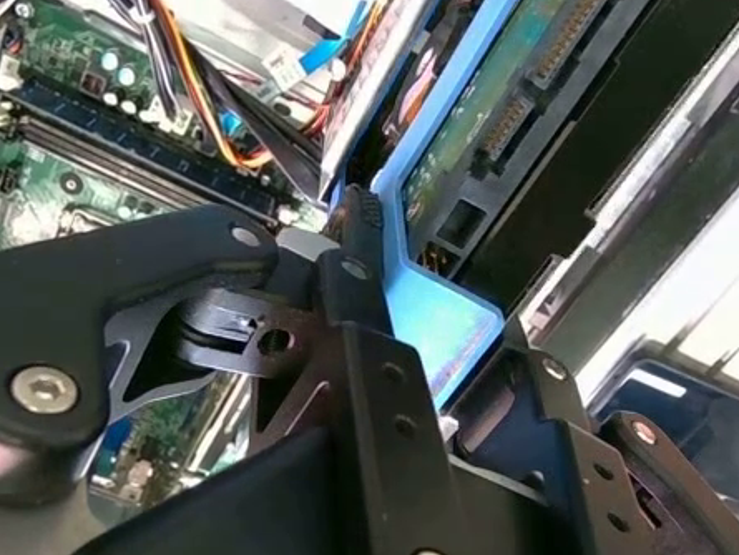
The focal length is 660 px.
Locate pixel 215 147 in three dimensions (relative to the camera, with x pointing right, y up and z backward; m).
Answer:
(-0.069, 0.058, -0.297)

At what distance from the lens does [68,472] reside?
0.065 meters

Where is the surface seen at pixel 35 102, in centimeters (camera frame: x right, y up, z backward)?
(-15.2, 8.0, -30.0)

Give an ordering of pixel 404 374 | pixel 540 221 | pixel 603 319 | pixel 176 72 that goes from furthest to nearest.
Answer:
pixel 176 72 > pixel 603 319 > pixel 540 221 > pixel 404 374

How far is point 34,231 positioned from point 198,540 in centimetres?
34.3

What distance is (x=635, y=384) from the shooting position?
1.389 feet

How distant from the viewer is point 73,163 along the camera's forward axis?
13.28 inches

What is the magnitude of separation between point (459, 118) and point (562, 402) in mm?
64

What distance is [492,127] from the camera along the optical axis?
131 mm

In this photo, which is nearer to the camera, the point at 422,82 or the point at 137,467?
the point at 422,82

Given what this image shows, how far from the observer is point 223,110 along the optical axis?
28.8 centimetres

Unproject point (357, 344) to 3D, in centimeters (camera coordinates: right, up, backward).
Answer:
(-0.2, -0.9, -9.0)

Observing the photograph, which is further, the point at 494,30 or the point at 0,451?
the point at 494,30

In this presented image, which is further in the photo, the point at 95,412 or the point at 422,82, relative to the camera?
the point at 422,82

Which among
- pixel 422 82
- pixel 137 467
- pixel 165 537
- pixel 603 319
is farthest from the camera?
pixel 137 467

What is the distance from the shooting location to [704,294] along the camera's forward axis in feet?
1.338

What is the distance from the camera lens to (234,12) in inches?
12.80

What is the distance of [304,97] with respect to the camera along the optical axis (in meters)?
0.291

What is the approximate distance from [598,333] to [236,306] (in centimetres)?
14.1

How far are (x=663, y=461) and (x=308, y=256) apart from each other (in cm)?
7.2

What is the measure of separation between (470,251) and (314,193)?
0.148 meters

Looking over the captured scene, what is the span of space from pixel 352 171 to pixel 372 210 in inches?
2.30

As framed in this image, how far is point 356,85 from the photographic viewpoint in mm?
224
